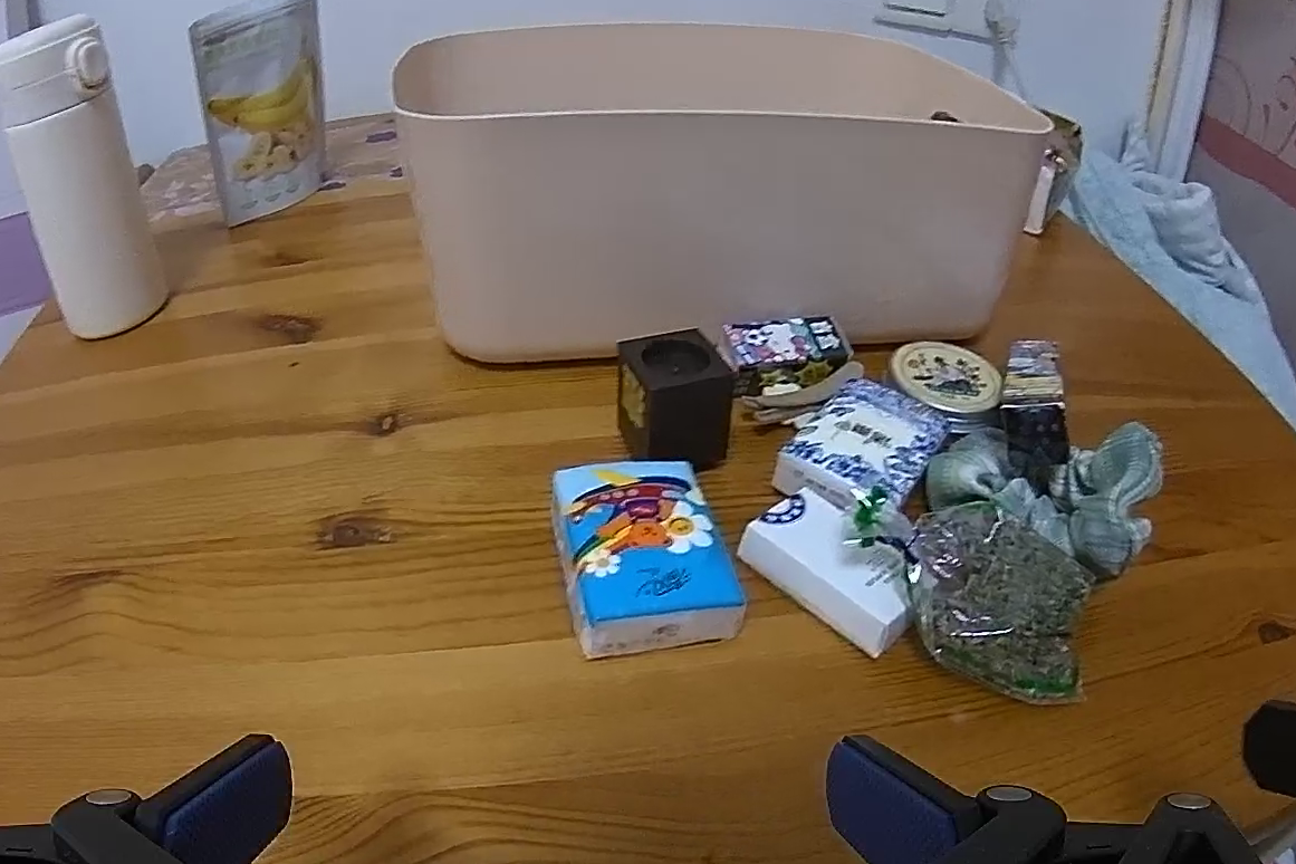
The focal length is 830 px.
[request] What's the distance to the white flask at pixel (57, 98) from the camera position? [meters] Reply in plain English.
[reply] The white flask at pixel (57, 98) has a depth from the camera of 0.305 meters.
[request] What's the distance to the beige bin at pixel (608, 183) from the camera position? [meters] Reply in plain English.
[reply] The beige bin at pixel (608, 183) has a depth from the camera of 0.299 meters.
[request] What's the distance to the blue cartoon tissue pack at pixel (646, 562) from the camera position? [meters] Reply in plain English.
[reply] The blue cartoon tissue pack at pixel (646, 562) has a depth from the camera of 0.252 meters.
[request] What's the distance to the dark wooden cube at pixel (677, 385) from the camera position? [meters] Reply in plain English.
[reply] The dark wooden cube at pixel (677, 385) has a depth from the camera of 0.284 meters.
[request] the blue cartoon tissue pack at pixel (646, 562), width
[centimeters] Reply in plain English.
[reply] The real width of the blue cartoon tissue pack at pixel (646, 562) is roughly 5.0 centimeters.
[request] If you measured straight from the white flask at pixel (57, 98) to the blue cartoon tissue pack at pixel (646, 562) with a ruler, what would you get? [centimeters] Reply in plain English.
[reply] The distance separating the white flask at pixel (57, 98) and the blue cartoon tissue pack at pixel (646, 562) is roughly 35.2 centimeters.
